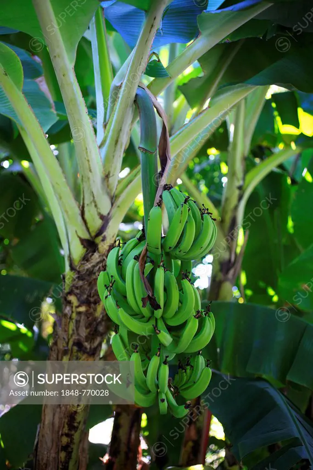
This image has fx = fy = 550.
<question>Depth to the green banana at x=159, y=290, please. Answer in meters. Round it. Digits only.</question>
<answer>1.6</answer>
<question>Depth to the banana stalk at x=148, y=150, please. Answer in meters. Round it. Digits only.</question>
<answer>1.7</answer>
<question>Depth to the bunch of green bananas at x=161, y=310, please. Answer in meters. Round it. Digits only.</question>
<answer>1.7</answer>
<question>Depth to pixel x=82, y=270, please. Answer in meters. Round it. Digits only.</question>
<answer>2.2</answer>
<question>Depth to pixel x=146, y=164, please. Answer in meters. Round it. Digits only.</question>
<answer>1.8</answer>
